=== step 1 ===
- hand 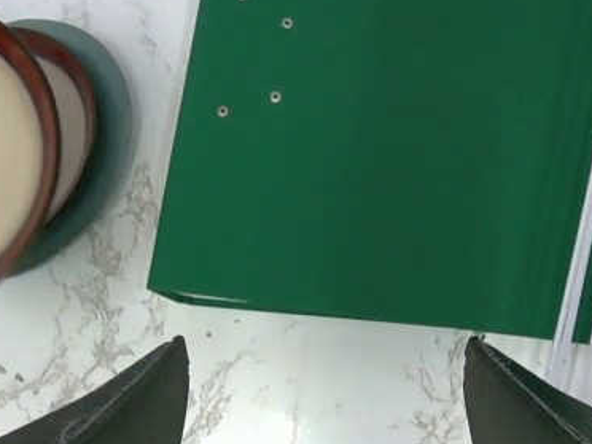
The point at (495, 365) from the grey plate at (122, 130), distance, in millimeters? That's roughly 424 millimeters.
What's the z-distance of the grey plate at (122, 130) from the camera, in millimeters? I'd estimate 494 millimeters.
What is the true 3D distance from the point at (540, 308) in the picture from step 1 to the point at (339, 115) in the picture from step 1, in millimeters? Approximately 173 millimeters.
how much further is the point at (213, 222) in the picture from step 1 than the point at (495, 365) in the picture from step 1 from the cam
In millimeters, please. Looks like 264 millimeters.
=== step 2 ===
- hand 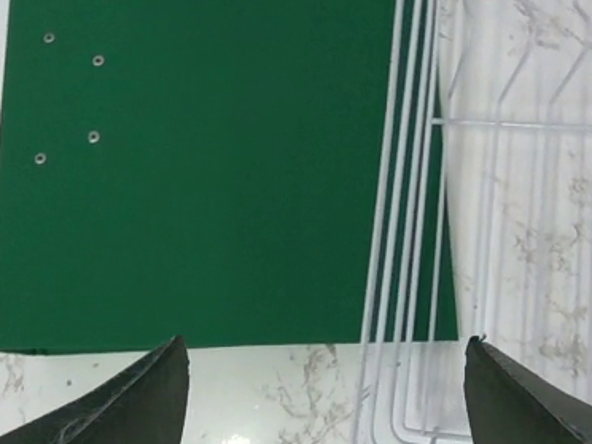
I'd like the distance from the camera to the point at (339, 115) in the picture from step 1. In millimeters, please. It's 401 millimeters away.
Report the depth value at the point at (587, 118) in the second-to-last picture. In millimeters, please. It's 397 millimeters away.
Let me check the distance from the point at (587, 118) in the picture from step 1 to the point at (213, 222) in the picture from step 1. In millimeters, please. Roughly 248 millimeters in a straight line.
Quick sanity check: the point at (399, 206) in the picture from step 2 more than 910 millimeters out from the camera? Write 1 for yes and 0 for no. 0
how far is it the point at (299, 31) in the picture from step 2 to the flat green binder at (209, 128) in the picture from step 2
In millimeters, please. I get 92 millimeters.
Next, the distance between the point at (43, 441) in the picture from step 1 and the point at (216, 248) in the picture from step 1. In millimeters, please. Just about 291 millimeters.
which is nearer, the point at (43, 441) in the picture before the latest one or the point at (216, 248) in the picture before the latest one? That would be the point at (43, 441) in the picture before the latest one.
